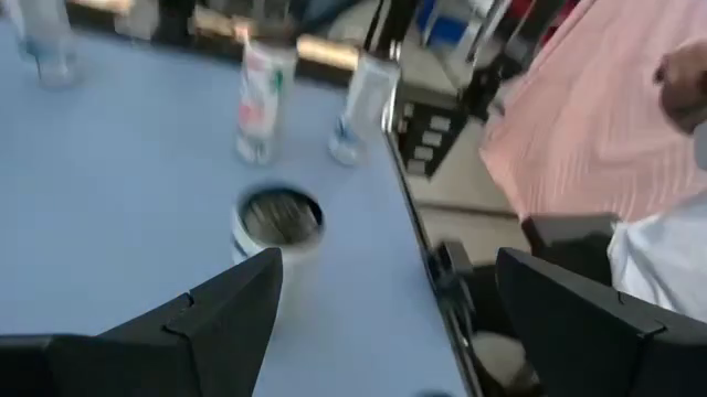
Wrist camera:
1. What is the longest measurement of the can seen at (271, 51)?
16.2cm.
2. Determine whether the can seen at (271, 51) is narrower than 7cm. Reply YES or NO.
YES.
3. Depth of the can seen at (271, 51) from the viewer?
38.4cm.
